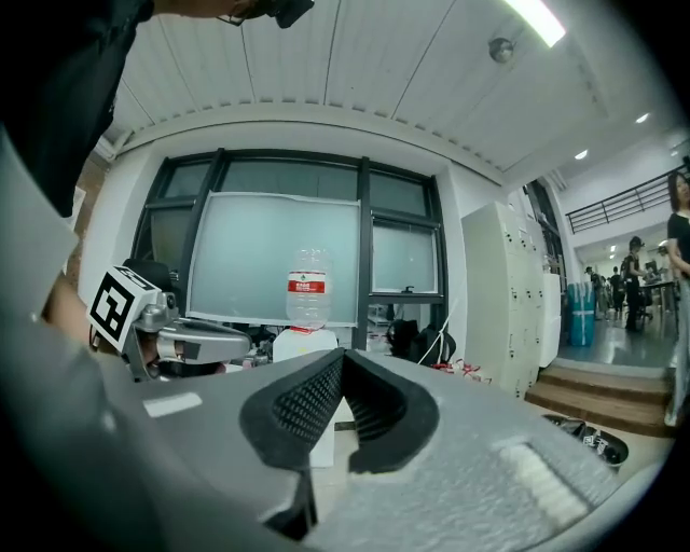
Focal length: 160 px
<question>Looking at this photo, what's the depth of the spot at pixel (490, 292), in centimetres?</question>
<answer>103.1 centimetres.</answer>
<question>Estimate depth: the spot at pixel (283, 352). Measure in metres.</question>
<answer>0.659 metres.</answer>
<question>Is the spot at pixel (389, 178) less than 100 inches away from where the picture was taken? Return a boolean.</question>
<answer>True</answer>
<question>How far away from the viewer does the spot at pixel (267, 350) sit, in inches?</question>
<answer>46.7 inches.</answer>
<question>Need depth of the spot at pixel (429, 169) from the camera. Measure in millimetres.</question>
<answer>1653 millimetres.</answer>
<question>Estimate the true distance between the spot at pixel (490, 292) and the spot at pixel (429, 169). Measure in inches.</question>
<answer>60.5 inches.</answer>
